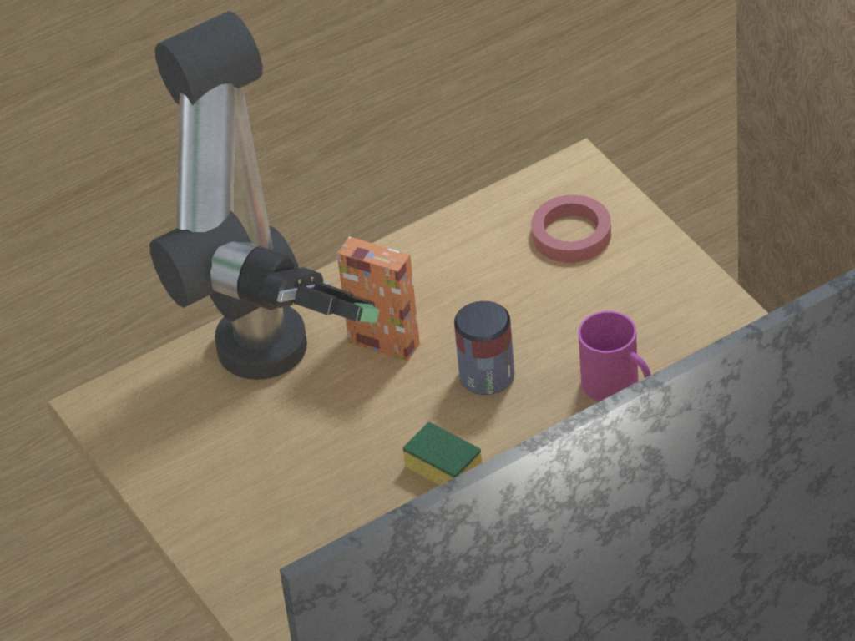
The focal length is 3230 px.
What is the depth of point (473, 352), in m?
4.214
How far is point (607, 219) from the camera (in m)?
4.455
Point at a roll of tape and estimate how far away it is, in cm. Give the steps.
Position in the image: (571, 248)
Edge pixels: (531, 228), (610, 228)
Size in pixels = 610 − 531 = 79 px
Actual size ≈ 10.9 cm
Depth = focal length × actual size / size in pixels = 3230 × 10.9 / 79 = 445.7 cm
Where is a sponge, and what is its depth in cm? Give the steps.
Position in the image: (440, 454)
Edge pixels: (429, 479), (453, 434)
Size in pixels = √((453 − 429)² + (479 − 434)²) = 51 px
Actual size ≈ 6.6 cm
Depth = focal length × actual size / size in pixels = 3230 × 6.6 / 51 = 418.0 cm
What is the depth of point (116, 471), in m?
4.226
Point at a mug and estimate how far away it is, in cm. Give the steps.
Position in the image: (609, 355)
Edge pixels: (580, 362), (636, 344)
Size in pixels = √((636 − 580)² + (362 − 344)²) = 59 px
Actual size ≈ 7.7 cm
Depth = focal length × actual size / size in pixels = 3230 × 7.7 / 59 = 421.5 cm
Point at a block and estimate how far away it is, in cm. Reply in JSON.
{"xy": [367, 313], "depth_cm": 392.6}
